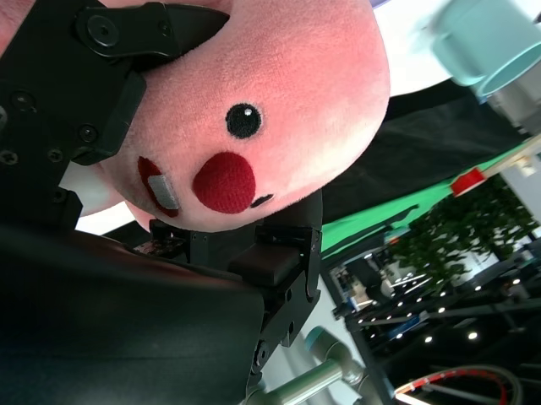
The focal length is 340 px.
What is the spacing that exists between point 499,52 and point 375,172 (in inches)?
21.64

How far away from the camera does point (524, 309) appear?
457.4cm

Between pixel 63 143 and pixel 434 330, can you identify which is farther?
pixel 434 330

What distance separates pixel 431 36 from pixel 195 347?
444 millimetres

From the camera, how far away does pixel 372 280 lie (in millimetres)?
3676

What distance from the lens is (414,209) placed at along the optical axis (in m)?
1.11

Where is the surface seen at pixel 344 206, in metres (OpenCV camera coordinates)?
(0.178, 0.003, 0.834)

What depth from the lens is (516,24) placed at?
321 millimetres

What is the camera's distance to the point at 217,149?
85 millimetres

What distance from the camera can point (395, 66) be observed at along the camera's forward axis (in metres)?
0.41

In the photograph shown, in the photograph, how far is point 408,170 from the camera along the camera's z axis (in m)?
0.88

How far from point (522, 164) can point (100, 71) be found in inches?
103.42

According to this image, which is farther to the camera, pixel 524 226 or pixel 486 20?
pixel 524 226

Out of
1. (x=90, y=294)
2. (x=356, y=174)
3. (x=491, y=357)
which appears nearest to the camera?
(x=90, y=294)

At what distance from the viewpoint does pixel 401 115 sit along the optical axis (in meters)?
0.91

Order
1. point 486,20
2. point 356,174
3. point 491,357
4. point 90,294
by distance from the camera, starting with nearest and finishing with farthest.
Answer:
1. point 90,294
2. point 486,20
3. point 356,174
4. point 491,357

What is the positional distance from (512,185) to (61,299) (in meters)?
2.79

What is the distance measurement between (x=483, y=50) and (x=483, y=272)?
535.1 cm

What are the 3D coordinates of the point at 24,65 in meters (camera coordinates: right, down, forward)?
(-0.044, -0.025, 0.059)

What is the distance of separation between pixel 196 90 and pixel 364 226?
94.9 cm

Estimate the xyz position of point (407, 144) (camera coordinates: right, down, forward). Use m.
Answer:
(0.363, -0.163, 0.894)

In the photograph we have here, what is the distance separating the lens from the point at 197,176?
87 millimetres
